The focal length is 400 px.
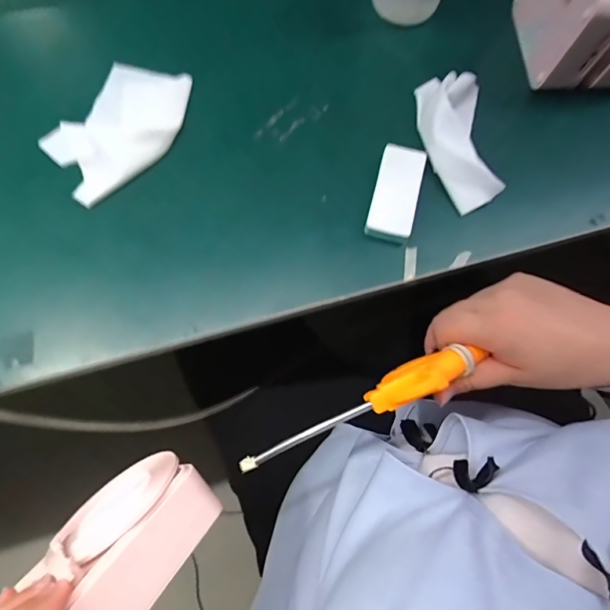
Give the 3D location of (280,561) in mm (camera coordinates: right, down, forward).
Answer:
(-23, 250, 391)

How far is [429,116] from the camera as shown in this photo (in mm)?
372

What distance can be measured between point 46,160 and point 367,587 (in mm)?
445

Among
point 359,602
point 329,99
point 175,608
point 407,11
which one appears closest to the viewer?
point 359,602

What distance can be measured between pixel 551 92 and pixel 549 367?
0.997 ft

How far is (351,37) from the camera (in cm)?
46.6

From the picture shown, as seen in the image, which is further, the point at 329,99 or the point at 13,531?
the point at 13,531

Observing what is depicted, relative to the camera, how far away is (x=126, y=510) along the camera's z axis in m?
0.286

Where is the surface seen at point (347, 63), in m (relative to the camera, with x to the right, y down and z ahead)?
(0.053, -0.298, 0.495)

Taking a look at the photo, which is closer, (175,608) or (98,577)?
(98,577)

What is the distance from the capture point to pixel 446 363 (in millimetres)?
270

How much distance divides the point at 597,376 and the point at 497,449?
8.7 cm

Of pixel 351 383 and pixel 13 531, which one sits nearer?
pixel 351 383

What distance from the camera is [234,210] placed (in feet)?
1.384

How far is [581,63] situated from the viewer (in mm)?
368

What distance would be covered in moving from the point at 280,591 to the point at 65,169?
44.1 centimetres

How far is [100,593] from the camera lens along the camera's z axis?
23.6cm

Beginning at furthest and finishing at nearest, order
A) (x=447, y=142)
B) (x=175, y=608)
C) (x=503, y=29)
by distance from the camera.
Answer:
(x=175, y=608), (x=503, y=29), (x=447, y=142)

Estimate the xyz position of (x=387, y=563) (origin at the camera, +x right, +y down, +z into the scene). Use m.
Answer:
(0.051, 0.160, 0.248)

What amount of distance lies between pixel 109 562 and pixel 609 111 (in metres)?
0.615

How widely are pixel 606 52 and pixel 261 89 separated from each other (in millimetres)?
459

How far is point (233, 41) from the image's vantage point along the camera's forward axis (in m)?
0.609

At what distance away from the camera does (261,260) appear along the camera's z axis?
0.454 metres
